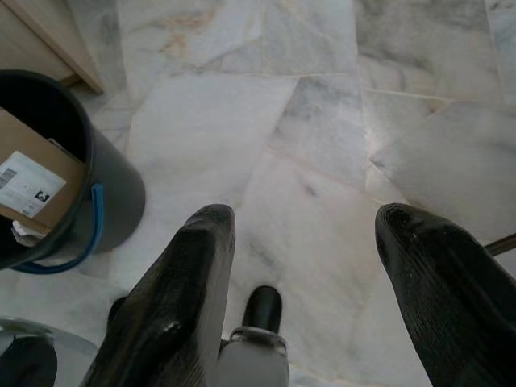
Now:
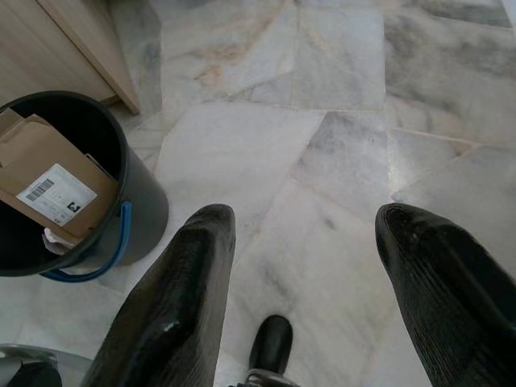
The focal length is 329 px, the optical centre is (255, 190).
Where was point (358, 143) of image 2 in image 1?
[333, 107]
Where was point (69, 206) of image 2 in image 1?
[37, 196]
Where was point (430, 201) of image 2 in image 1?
[408, 160]
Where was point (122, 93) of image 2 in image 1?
[81, 72]
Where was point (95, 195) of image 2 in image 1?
[64, 182]
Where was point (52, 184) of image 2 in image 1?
[15, 173]
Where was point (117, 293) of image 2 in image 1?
[100, 280]
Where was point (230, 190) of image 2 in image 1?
[207, 166]
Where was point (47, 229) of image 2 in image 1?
[15, 222]
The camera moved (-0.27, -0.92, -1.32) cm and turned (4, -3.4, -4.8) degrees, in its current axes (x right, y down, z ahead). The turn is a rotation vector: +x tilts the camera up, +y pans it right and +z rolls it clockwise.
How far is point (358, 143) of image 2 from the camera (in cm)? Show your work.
Match in image 1: (333, 107)
Lens distortion: small
Without the rotation = (333, 107) rotated by (-4, 3.4, 4.8) degrees = (358, 137)
Shift in y = 137 − 143 = -6 px, too small to triangulate
Depth by eye ≈ 72.9 cm
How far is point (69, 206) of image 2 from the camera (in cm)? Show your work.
Match in image 1: (37, 196)
Lens distortion: small
Without the rotation = (37, 196) rotated by (-4, 3.4, 4.8) degrees = (63, 202)
Shift in x = 63 − 69 = -6 px, too small to triangulate
Depth by eye ≈ 57.7 cm
